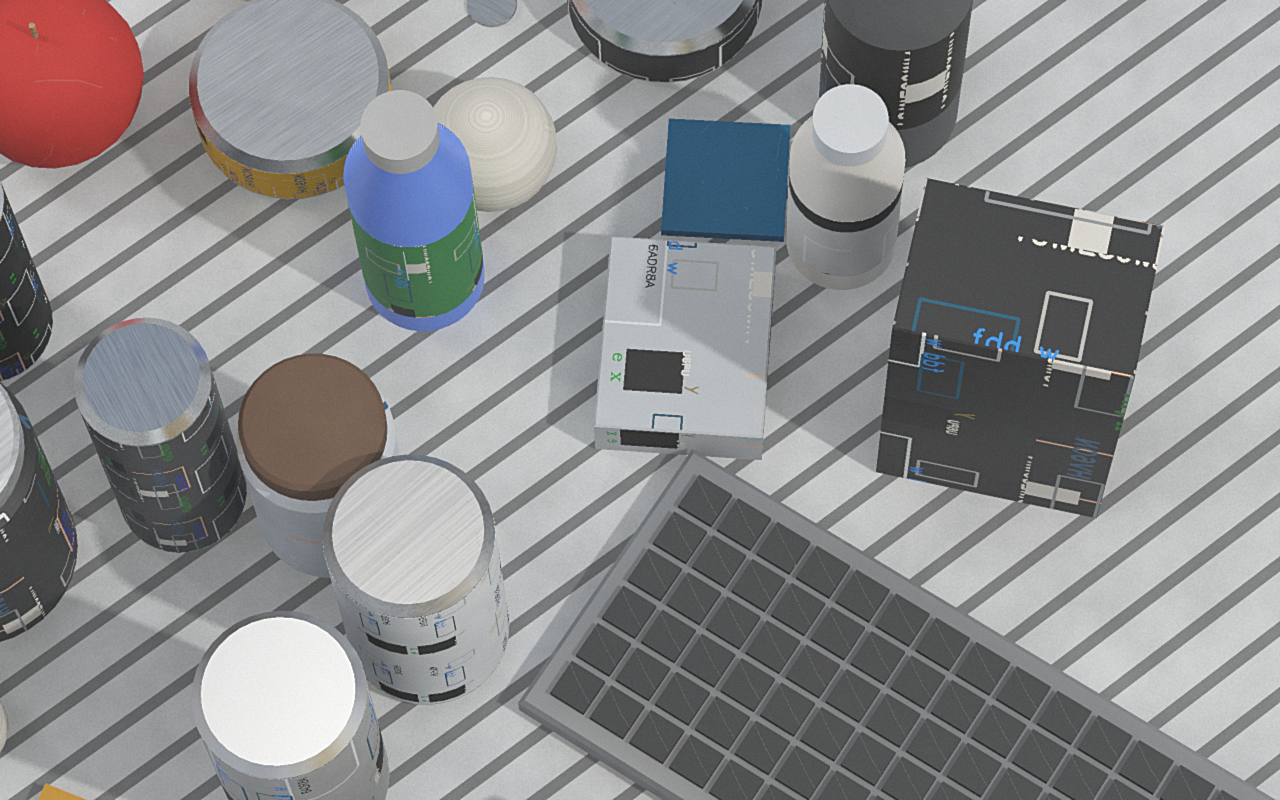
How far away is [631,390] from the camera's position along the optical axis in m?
1.635

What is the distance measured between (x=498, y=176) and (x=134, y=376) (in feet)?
0.665

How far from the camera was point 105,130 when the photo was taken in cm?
166.5

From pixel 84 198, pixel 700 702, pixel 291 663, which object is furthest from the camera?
pixel 84 198

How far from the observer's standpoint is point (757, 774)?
1589 millimetres

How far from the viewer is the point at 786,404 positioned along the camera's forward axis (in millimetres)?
1661

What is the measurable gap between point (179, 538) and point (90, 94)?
190 mm

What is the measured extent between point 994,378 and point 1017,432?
53 mm

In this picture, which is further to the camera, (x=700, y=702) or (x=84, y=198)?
(x=84, y=198)

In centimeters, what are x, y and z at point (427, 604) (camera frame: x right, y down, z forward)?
(-8.0, 7.7, 150.4)

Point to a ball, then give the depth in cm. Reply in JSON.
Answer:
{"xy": [501, 139], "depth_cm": 164.7}

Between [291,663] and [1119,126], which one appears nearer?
[291,663]

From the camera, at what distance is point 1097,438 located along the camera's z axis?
61.31 inches

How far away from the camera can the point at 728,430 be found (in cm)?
162.8

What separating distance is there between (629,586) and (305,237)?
213 millimetres

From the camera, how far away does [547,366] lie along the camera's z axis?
1669 millimetres

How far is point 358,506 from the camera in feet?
4.980

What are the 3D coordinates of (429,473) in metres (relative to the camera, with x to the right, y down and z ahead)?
(-0.081, 0.028, 1.522)
